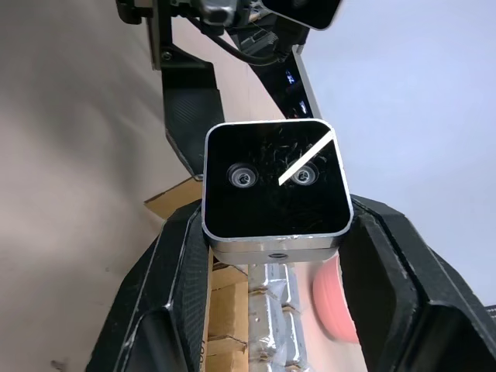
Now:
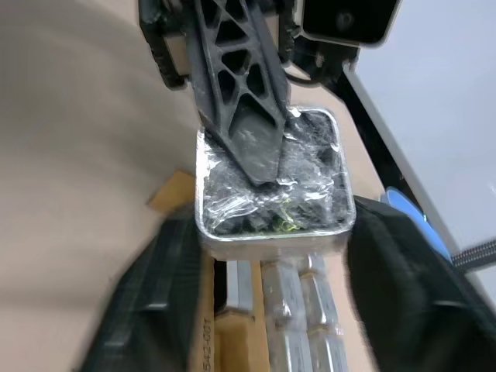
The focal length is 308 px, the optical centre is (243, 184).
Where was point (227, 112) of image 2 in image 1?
moved
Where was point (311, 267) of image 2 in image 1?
[289, 301]
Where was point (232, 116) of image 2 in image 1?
moved
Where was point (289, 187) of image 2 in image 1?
moved
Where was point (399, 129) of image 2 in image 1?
hidden
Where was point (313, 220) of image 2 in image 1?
moved
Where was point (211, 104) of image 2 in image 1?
moved
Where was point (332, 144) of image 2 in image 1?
moved
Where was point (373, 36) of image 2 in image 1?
moved
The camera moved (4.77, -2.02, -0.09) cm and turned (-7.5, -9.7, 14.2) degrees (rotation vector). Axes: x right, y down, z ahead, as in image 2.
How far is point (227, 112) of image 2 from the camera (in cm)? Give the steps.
Match in image 1: it moved, so can't triangulate
Depth by eye ≈ 8.8 cm
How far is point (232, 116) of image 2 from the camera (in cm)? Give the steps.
Match in image 1: it moved, so can't triangulate
Depth by eye ≈ 8.8 cm
